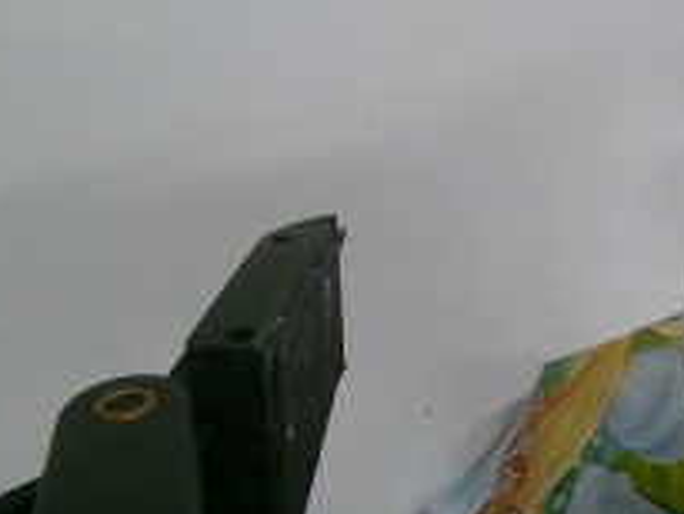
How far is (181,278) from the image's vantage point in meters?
0.199

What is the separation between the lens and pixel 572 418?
0.164 metres

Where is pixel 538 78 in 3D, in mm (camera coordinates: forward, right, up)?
(285, 80, 72)

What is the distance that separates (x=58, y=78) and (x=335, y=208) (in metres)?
0.084

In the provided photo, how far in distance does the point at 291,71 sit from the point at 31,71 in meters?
0.075

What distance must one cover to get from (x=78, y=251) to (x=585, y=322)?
15.9 cm

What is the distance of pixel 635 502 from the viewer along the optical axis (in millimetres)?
136

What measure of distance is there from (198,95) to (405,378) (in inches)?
4.11

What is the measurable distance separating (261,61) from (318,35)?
0.085 ft

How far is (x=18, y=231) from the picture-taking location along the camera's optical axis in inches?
7.50

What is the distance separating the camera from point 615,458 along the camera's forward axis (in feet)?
0.471

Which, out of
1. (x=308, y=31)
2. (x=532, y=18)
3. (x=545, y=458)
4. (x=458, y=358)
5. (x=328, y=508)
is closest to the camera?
(x=545, y=458)

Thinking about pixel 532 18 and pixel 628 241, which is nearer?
pixel 628 241

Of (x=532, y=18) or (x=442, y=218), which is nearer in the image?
(x=442, y=218)

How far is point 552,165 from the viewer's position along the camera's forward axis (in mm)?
267

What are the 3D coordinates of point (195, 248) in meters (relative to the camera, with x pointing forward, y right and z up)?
(0.205, -0.039, 0.002)

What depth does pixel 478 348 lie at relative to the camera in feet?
0.728

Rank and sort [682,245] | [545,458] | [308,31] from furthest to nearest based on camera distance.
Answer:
[682,245]
[308,31]
[545,458]

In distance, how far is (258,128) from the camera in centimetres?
22.8

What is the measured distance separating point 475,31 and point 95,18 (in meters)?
0.138

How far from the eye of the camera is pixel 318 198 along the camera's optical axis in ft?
0.738

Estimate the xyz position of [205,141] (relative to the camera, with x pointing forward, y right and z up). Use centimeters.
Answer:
(22.0, -3.9, 3.4)

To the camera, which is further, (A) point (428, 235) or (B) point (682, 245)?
(B) point (682, 245)
